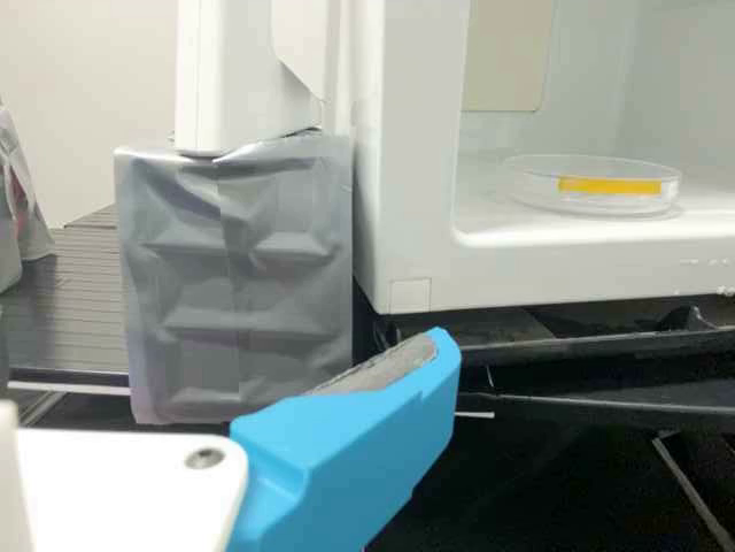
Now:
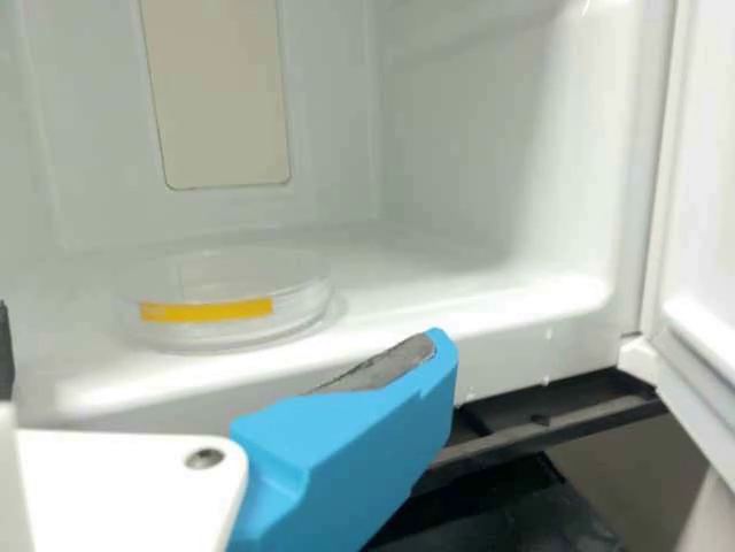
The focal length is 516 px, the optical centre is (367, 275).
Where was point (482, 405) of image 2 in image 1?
out of view
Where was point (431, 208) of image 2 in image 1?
[686, 141]
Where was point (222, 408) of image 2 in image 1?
[618, 258]
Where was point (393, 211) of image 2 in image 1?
[630, 143]
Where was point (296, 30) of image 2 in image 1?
out of view
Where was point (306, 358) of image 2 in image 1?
[678, 231]
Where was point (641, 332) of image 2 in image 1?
out of view
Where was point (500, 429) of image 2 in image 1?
out of view
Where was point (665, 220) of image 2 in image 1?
out of view
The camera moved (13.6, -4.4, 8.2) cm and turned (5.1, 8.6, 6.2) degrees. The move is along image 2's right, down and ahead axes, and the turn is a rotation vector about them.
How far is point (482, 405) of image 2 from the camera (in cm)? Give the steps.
In image 1: out of view, so can't triangulate
Estimated depth ≈ 23.4 cm
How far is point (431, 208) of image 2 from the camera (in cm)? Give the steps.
In image 1: (686, 141)
Lens distortion: small
Without the rotation = (686, 141) rotated by (-5.1, -8.6, -6.2) degrees = (570, 170)
Disparity in x = 570 - 431 = 139 px
Pixels from centre = 570 - 367 = 203 px
Depth = (focal length × move right - pixels from centre × move ahead) / disparity = (516 × 13.6 - 203 × 8.2) / 139 = (7017.6 - 1664.6) / 139 = 5353 / 139 = 38.5 cm
